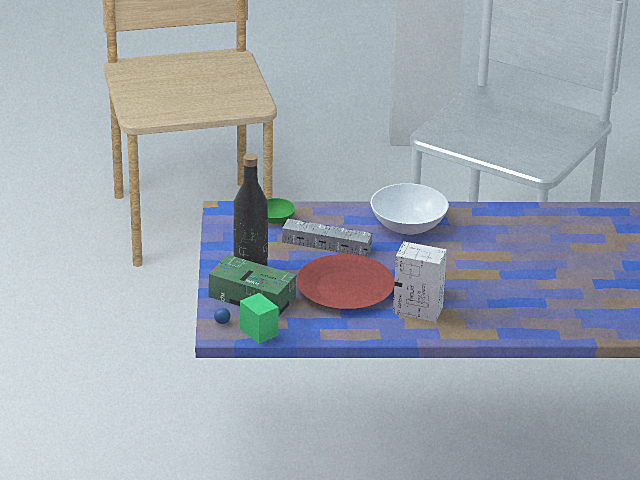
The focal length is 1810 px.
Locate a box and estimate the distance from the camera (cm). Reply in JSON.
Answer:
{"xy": [419, 281], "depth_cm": 389.2}

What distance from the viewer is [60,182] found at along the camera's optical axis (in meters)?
5.574

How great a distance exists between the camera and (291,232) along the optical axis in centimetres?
417.0

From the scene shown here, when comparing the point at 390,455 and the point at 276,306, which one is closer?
the point at 276,306

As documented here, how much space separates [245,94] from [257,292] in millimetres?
1292

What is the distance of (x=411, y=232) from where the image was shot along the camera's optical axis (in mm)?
4192

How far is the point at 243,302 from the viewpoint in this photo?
12.641 feet

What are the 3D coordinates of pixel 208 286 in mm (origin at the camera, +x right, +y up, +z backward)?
(-245, -102, -3983)

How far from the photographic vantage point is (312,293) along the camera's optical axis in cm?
399.8

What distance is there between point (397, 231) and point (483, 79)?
43.02 inches

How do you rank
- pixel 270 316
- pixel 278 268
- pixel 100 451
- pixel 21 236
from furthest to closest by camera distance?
pixel 21 236 → pixel 100 451 → pixel 278 268 → pixel 270 316

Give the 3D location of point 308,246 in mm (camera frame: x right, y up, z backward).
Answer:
(-26, -15, -4177)

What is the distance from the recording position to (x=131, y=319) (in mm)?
4967

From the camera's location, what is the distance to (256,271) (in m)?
3.975

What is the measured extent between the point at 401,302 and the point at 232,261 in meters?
0.387

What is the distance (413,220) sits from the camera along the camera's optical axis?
427.7 centimetres

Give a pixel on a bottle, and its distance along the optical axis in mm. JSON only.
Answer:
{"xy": [251, 216], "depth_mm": 3959}

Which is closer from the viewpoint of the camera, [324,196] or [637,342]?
[637,342]

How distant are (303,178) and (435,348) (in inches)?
72.35
